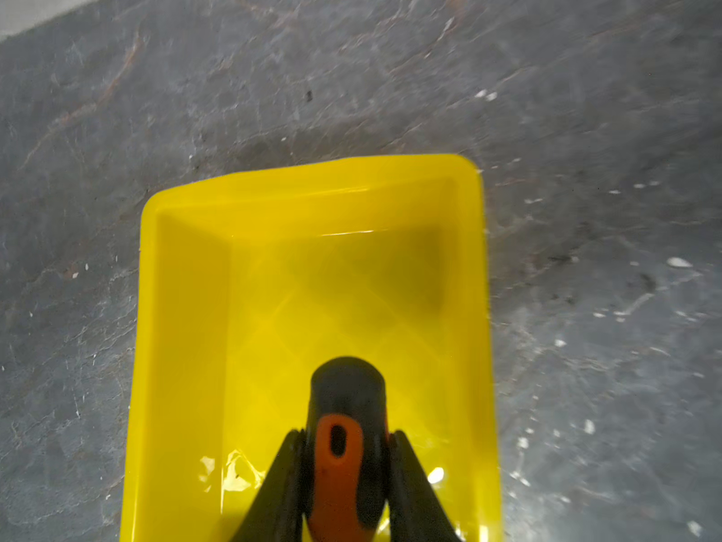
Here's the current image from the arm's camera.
the point at (262, 362) camera distance: 21.8 cm
point-to-point distance the point at (501, 39)–the point at (543, 183): 10.4 cm
the point at (611, 235) range from camera: 19.5 cm
the point at (543, 183) observed depth: 20.5 cm
nearer to lens (the point at (81, 162) / the point at (501, 39)): the point at (501, 39)
measured depth of the point at (282, 257): 22.5 cm
distance camera to the point at (377, 222): 19.8 cm
